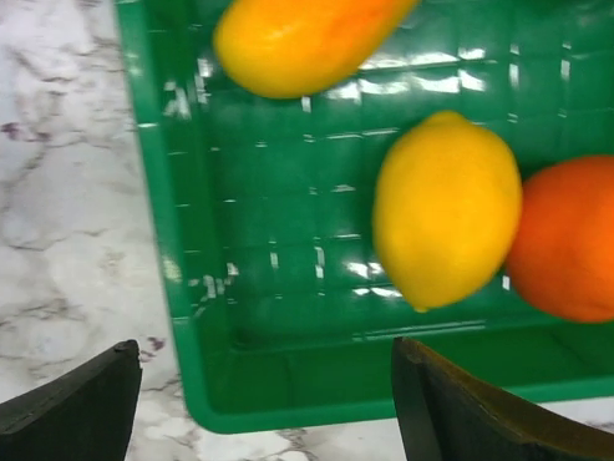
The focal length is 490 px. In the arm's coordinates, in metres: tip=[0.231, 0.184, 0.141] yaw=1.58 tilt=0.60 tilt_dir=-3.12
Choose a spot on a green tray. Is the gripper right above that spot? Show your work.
Green tray: pixel (183, 237)
Spot straight below the gripper: (278, 265)
Error right in the picture ≈ -0.038 m
Error up in the picture ≈ 0.025 m
Picture right, in the arm's axes = (cos(yaw), sin(yaw)) = (cos(1.58), sin(1.58)) = (-0.009, 1.000)
Picture up, in the arm's axes = (-sin(yaw), cos(yaw)) = (-1.000, -0.009)
Move = error right × picture right + error up × picture up = -0.038 × (-0.009, 1.000) + 0.025 × (-1.000, -0.009) = (-0.025, -0.038) m
New position = tip + move = (0.231, 0.184) + (-0.025, -0.038) = (0.206, 0.146) m
Distance to move = √((-0.025)² + (-0.038)²) = 0.045 m
Lined up (within 0.02 m)? 0.045 ≥ 0.02, so no
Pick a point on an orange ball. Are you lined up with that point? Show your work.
Orange ball: pixel (594, 237)
Spot straight below the gripper: (278, 265)
Error right in the picture ≈ 0.130 m
Error up in the picture ≈ 0.024 m
Picture right, in the arm's axes = (cos(yaw), sin(yaw)) = (cos(1.58), sin(1.58)) = (-0.009, 1.000)
Picture up, in the arm's axes = (-sin(yaw), cos(yaw)) = (-1.000, -0.009)
Move = error right × picture right + error up × picture up = 0.130 × (-0.009, 1.000) + 0.024 × (-1.000, -0.009) = (-0.025, 0.130) m
New position = tip + move = (0.231, 0.184) + (-0.025, 0.130) = (0.206, 0.314) m
Distance to move = √((-0.025)² + 0.130²) = 0.132 m
Lined up (within 0.02 m)? 0.132 ≥ 0.02, so no
